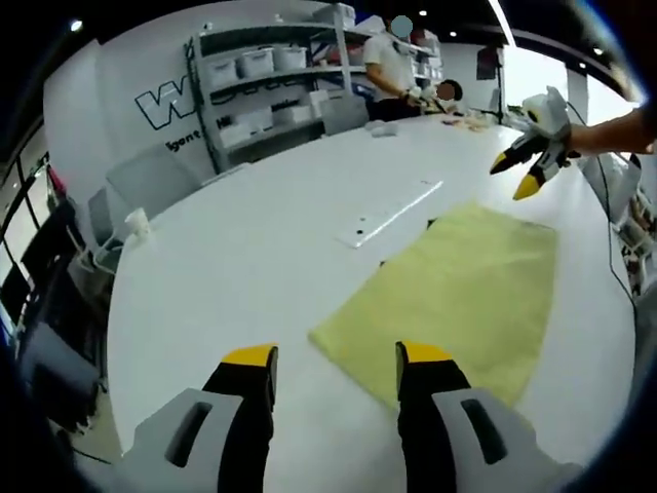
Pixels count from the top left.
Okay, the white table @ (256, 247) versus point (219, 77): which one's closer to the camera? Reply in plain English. Closer: the white table @ (256, 247)
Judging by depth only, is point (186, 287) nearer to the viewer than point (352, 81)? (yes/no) yes
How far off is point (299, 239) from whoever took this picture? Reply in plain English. I'd estimate 33.3 cm.
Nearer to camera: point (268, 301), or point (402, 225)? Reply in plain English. Point (268, 301), I think.
